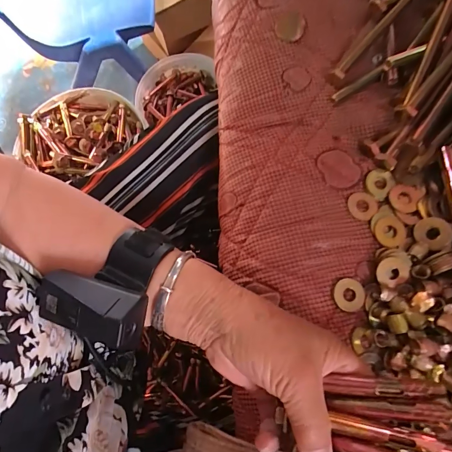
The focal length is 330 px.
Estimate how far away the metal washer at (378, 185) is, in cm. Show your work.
Edge pixels: (387, 171), (371, 195)
Real size ≈ 2.5 cm
Size in pixels = sqrt((387 - 371)^2 + (195 - 171)^2) = 29 px
Distance = focal length * real size / size in pixels = 330 * 2.5 / 29 = 28.4 cm
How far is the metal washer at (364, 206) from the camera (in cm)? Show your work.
Edge pixels: (347, 206), (379, 206)
Real size ≈ 2.6 cm
Size in pixels = 379 - 347 = 32 px
Distance = focal length * real size / size in pixels = 330 * 2.6 / 32 = 26.8 cm
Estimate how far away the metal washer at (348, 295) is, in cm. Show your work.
Edge pixels: (348, 277), (349, 313)
Real size ≈ 2.7 cm
Size in pixels = sqrt((349 - 348)^2 + (313 - 277)^2) = 36 px
Distance = focal length * real size / size in pixels = 330 * 2.7 / 36 = 24.8 cm
